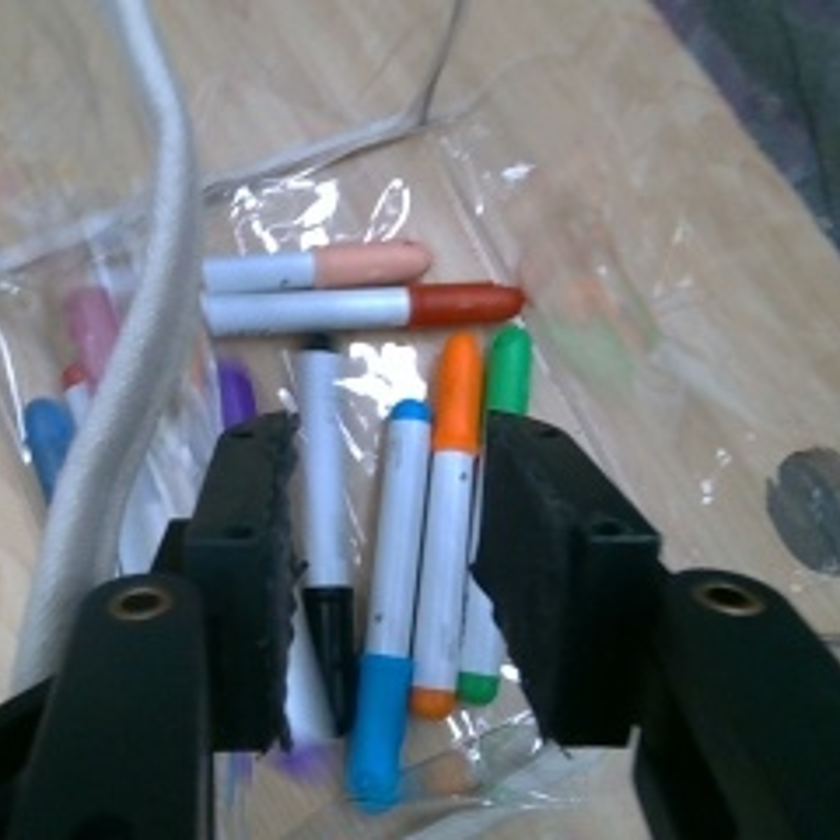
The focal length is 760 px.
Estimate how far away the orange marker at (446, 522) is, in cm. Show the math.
Real span ~ 13.2 cm
Opposite edges: (430, 719), (463, 335)
Span in the image = sqrt((463 - 430)**2 + (719 - 335)**2) = 385 px
Distance from the camera = focal length * real span / span in the image = 760 * 13.2 / 385 = 26.1 cm
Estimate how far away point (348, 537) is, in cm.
26.5
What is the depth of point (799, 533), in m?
0.29
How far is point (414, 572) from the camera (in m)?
0.26
